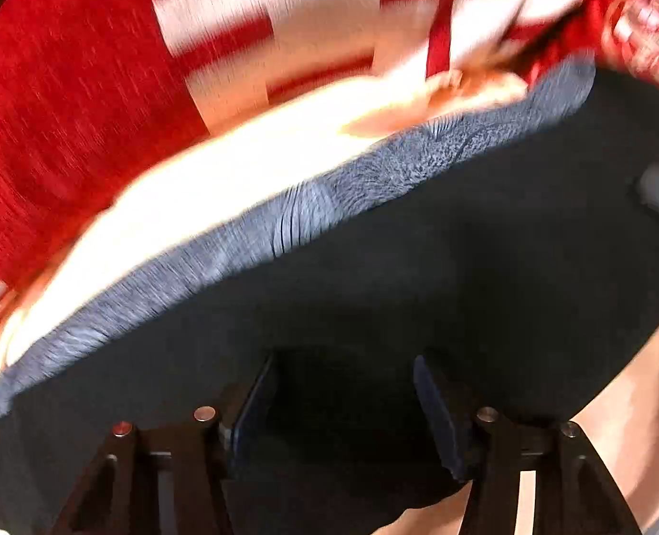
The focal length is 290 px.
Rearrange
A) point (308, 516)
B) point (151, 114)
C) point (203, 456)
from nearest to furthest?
point (203, 456)
point (308, 516)
point (151, 114)

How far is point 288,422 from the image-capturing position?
0.389 ft

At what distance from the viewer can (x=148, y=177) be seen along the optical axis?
18.8 centimetres

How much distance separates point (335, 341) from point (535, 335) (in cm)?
10.0

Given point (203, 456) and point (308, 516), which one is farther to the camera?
point (308, 516)

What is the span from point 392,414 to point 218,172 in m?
0.179

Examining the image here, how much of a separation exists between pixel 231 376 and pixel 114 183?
0.572ft

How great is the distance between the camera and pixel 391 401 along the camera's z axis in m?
0.117

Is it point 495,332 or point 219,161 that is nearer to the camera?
point 495,332

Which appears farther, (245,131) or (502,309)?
(245,131)

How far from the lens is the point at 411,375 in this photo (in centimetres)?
11.9

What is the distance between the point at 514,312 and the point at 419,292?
1.99 inches

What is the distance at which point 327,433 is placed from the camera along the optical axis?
0.116 m

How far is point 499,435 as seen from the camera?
0.061 meters

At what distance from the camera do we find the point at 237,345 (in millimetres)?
134

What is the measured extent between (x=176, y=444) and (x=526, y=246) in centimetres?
17.7

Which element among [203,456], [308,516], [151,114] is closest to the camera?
[203,456]

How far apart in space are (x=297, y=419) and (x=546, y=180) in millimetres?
197

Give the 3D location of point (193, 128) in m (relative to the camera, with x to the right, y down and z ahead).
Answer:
(-0.097, -0.099, 0.176)

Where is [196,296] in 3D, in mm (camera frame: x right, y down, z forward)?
(-74, 16, 151)

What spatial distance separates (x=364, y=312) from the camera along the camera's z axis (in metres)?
0.132

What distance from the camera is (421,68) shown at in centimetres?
19.1

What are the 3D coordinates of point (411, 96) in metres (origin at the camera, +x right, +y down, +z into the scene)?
(0.064, -0.137, 0.200)
